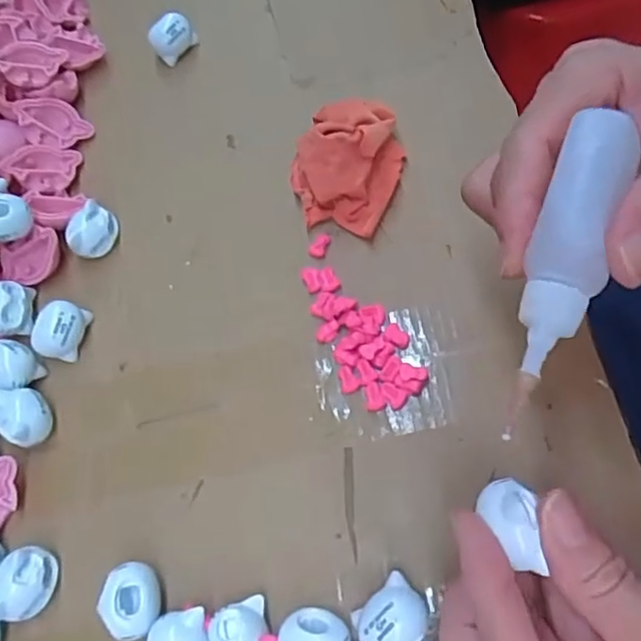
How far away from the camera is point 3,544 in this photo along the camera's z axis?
274 mm

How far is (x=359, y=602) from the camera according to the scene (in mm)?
238

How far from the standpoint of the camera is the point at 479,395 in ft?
0.858

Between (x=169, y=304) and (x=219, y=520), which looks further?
(x=169, y=304)

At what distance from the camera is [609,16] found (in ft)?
2.071

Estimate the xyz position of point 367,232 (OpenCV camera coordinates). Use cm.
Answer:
(2.3, -4.2, 29.5)

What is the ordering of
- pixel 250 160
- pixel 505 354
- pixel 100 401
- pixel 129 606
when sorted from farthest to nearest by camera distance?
1. pixel 250 160
2. pixel 100 401
3. pixel 505 354
4. pixel 129 606

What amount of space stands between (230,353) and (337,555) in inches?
3.93

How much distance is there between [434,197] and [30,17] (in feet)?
0.846

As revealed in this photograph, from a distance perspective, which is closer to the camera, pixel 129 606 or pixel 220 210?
pixel 129 606

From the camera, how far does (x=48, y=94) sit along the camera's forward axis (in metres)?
0.342

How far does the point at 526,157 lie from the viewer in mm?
182

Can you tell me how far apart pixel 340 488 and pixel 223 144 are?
0.191 meters

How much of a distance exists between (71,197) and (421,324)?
0.192 meters

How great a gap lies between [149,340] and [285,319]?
0.215 ft

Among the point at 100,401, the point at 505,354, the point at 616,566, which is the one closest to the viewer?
the point at 616,566

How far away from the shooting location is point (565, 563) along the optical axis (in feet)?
0.567

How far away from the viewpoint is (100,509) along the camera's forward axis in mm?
272

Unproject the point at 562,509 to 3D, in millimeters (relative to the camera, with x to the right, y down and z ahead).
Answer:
(69, 54, 176)

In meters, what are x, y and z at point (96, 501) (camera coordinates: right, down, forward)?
(-0.093, 0.075, 0.274)

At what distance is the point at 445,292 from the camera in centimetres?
28.1

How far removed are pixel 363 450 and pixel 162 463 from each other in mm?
87

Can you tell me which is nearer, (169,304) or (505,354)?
(505,354)
